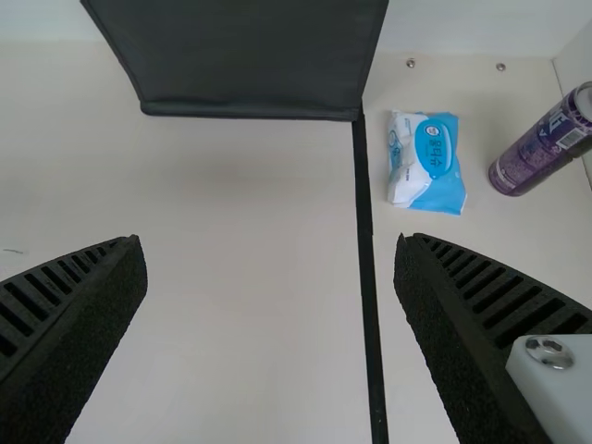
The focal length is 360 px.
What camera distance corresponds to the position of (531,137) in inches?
15.73

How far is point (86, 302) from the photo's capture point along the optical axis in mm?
80

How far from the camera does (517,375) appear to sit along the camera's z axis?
6.1 centimetres

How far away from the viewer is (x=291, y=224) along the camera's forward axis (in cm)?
44.7

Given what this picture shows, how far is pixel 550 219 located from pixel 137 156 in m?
0.543

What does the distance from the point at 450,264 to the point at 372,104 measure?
462mm

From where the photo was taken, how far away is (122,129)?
0.484 meters

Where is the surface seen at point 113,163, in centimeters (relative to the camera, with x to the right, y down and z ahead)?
(-23.6, -7.5, 46.5)

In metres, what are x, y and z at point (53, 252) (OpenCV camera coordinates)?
(-0.285, 0.036, 0.421)

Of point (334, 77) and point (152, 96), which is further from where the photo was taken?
point (152, 96)

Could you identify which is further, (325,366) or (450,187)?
(450,187)

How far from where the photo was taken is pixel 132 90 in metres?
0.507

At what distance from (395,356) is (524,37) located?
495mm

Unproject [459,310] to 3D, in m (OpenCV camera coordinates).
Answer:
(0.035, 0.019, 0.079)

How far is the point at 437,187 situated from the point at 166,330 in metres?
0.347

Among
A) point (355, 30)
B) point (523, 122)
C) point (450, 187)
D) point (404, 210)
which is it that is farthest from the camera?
point (523, 122)

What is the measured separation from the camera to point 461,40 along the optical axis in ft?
1.754

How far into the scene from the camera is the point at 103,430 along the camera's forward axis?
1.176 ft

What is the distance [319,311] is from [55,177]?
14.52 inches

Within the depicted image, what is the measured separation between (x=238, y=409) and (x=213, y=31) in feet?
1.282

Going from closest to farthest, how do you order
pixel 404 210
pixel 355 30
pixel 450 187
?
pixel 355 30 < pixel 450 187 < pixel 404 210

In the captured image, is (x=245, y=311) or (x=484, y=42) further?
(x=484, y=42)

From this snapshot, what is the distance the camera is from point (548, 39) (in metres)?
0.532
